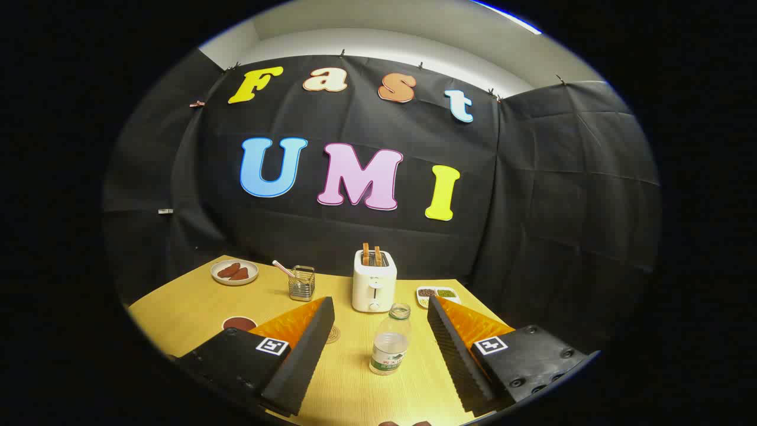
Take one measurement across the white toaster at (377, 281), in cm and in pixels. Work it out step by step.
Actual size ≈ 11.0 cm
Opposite edges: (353, 280), (395, 282)
Size in the image = √((395 − 353)² + (282 − 280)²) = 42 px
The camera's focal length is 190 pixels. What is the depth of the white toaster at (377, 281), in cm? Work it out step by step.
Distance = focal length × actual size ÷ size in the image = 190 × 11.0 ÷ 42 = 49.8 cm
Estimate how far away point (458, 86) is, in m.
0.822
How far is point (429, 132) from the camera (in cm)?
81.5
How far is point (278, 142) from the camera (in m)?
0.685
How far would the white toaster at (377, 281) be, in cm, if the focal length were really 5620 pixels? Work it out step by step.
Distance = focal length × actual size ÷ size in the image = 5620 × 11.0 ÷ 42 = 1471.9 cm
